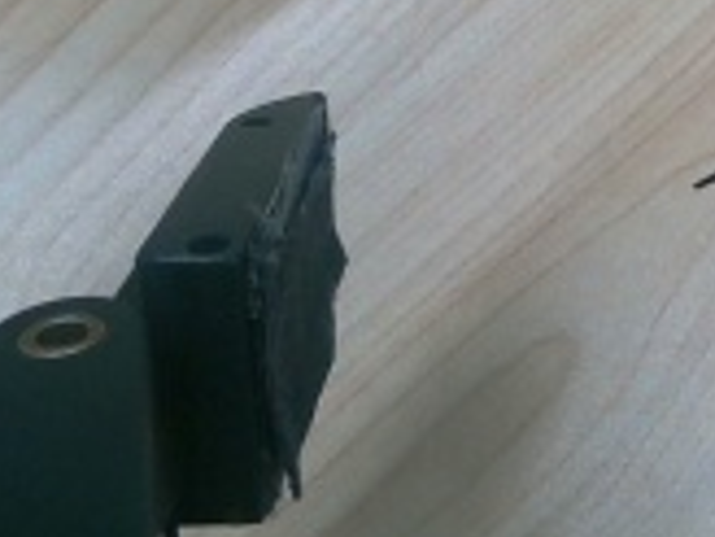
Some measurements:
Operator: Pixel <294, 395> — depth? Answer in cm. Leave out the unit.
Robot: 8.8
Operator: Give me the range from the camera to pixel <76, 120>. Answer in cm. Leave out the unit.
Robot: 15.0
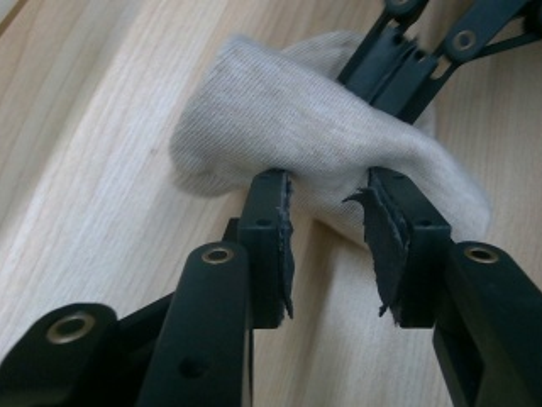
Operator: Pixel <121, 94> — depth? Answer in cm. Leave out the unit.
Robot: 14.8
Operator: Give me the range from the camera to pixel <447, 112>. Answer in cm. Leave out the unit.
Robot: 15.0
